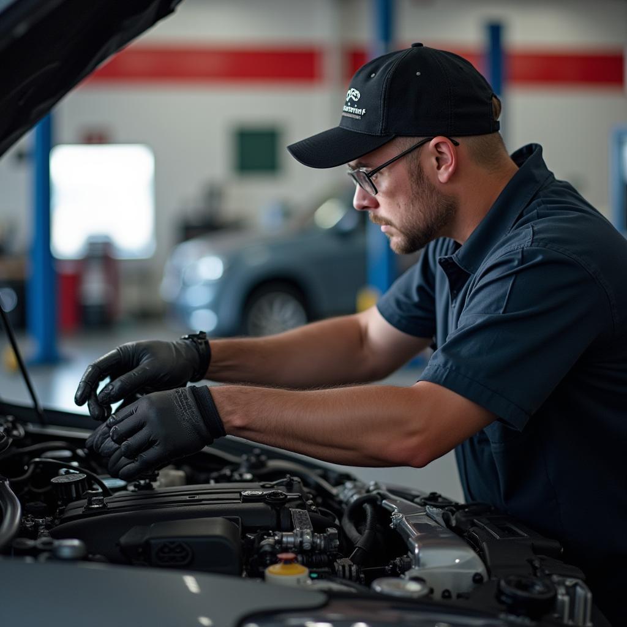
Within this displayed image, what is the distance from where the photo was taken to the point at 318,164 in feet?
5.44

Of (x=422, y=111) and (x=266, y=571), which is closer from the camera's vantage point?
(x=266, y=571)

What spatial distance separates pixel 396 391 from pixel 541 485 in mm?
346

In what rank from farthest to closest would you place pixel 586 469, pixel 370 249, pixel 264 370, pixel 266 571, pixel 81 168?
1. pixel 81 168
2. pixel 370 249
3. pixel 264 370
4. pixel 586 469
5. pixel 266 571

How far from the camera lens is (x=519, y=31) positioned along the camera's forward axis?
11.9 m

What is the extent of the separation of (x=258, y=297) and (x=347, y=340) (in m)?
5.09

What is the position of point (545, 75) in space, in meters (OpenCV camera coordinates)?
(3.35, -3.45, 12.02)

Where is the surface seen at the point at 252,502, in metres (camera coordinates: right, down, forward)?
(-0.11, 0.33, 1.45)

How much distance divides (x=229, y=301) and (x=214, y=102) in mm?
4787

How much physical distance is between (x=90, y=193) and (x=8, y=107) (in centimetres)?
971

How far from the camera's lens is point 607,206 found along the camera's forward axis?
464 inches

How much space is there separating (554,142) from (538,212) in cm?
1130

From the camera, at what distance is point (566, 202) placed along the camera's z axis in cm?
159

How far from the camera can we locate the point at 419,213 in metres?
1.64

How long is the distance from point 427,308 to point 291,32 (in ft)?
32.4

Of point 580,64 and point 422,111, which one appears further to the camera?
point 580,64

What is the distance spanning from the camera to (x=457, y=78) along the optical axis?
5.14ft

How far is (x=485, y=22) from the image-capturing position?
7.18 metres

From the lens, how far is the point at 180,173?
1092cm

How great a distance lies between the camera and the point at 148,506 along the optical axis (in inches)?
55.6

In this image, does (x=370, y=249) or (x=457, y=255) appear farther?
(x=370, y=249)

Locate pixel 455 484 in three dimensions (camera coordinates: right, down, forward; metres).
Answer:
(0.64, 0.77, 3.76)

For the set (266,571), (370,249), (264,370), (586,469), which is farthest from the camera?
(370,249)
